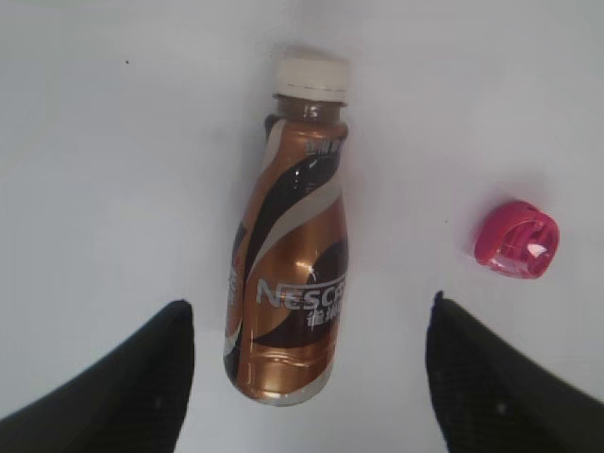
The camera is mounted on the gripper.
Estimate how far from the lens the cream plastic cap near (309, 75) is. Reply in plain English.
Maybe 18.5 cm.
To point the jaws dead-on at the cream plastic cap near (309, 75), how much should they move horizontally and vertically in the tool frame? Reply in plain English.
0.1 cm left and 5.7 cm up, then it's aligned.
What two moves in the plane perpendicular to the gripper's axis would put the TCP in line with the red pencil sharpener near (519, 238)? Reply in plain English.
The in-plane displacement from the gripper axis to the red pencil sharpener near (519, 238) amounts to 11.0 cm right and 2.8 cm down.
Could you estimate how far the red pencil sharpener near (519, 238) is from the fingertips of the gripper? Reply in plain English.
approx 16.8 cm
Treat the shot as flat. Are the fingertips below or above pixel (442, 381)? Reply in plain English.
In the shot, the fingertips are above pixel (442, 381).
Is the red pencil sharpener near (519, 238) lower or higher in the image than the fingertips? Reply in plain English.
In the image, the red pencil sharpener near (519, 238) appears higher than the fingertips.
